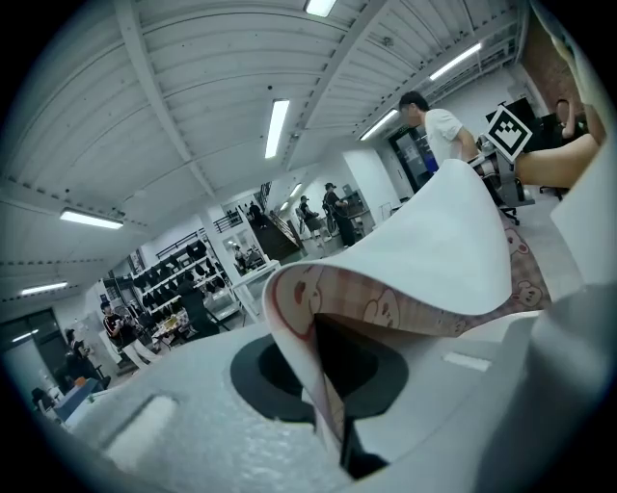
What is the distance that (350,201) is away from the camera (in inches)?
154.06

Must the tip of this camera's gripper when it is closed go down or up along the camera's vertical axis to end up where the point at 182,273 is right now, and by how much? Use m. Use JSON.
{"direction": "down", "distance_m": 0.577}

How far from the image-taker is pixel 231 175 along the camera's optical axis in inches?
113.86

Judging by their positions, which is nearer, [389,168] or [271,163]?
[271,163]

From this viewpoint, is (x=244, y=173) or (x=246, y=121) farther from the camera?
(x=244, y=173)

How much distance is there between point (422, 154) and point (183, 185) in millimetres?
6462

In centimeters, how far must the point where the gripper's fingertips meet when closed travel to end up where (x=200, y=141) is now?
258.2

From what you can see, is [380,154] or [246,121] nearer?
[246,121]

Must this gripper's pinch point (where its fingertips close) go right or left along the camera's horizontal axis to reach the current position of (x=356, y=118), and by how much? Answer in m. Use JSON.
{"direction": "right", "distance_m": 1.039}

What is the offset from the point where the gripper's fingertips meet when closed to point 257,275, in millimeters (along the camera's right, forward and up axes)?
(-787, 1908, -437)

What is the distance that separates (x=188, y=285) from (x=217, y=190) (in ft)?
8.195

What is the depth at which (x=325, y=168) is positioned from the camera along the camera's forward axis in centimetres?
406.6

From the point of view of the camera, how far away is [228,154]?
215.9 centimetres

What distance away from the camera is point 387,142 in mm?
4219

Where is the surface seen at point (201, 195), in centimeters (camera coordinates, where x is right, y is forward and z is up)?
(-261.4, 288.3, 110.0)

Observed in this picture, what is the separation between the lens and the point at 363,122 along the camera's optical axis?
2984 millimetres

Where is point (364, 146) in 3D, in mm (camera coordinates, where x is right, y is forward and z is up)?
(1566, 3688, 2808)

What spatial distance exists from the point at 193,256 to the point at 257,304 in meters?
1.694

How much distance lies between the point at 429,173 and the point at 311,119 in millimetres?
2081

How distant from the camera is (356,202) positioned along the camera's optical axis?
3.754 meters

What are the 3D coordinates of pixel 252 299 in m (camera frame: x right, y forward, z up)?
(-1.479, 3.347, -1.445)

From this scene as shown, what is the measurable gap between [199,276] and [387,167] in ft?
19.446

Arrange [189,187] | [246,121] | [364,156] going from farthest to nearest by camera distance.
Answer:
1. [364,156]
2. [189,187]
3. [246,121]

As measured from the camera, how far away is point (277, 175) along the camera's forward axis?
3.663 meters

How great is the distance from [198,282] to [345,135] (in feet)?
16.458

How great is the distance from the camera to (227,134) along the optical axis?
169.7cm

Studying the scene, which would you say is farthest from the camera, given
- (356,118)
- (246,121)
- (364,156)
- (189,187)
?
(364,156)
